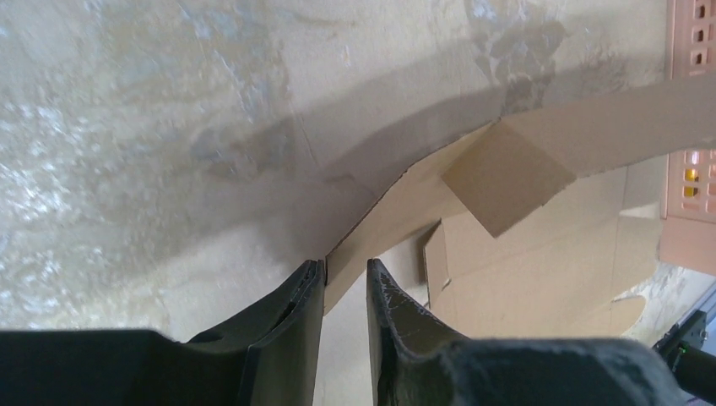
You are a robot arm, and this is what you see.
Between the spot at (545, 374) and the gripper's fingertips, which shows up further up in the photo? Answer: the gripper's fingertips
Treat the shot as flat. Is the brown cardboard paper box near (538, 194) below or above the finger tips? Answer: above
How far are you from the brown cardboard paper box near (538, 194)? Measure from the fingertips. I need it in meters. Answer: 0.087 m
